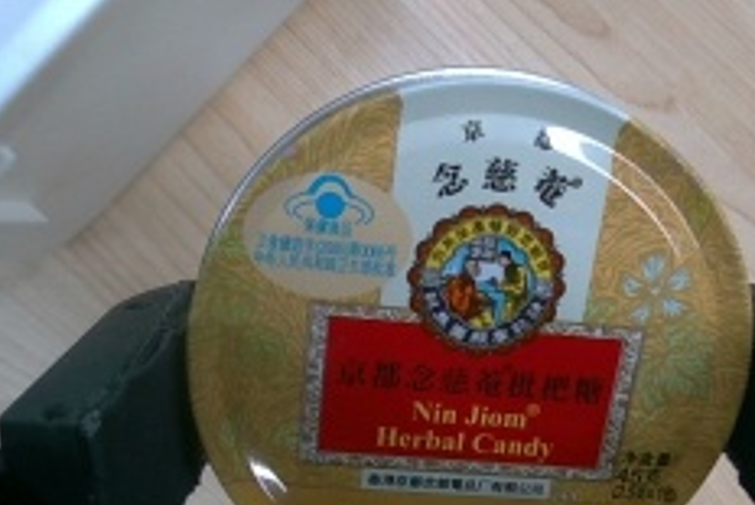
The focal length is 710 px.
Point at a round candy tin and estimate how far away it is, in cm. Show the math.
Location: (473, 327)
Edges: (190, 338), (750, 338)
Apparent size = 750 - 190 = 560 px
True size ≈ 5.9 cm
Distance from the camera = focal length · true size / apparent size = 710 · 5.9 / 560 = 7.5 cm
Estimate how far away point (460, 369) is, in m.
0.074
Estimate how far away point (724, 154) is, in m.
0.243
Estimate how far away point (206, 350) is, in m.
0.073
